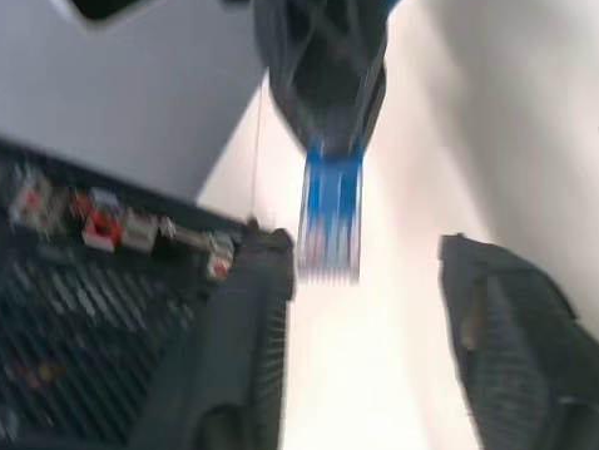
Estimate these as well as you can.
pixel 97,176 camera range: 34.6cm
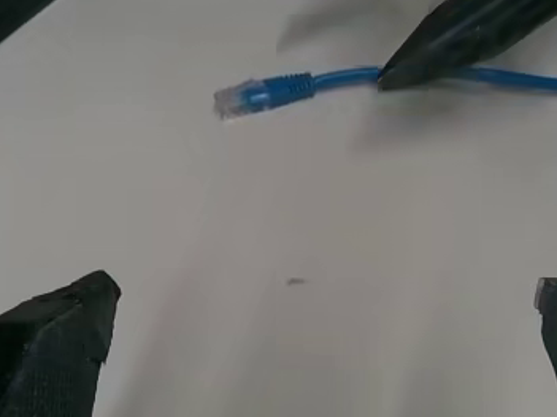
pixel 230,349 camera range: 18.6cm
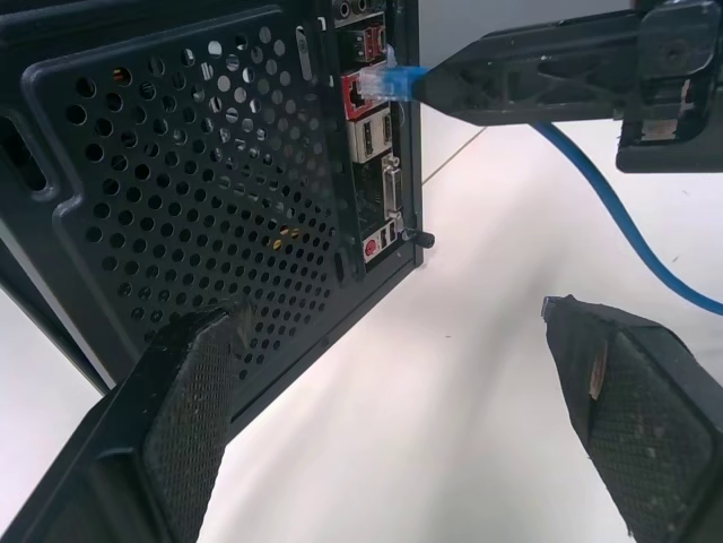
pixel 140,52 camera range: 12.2cm
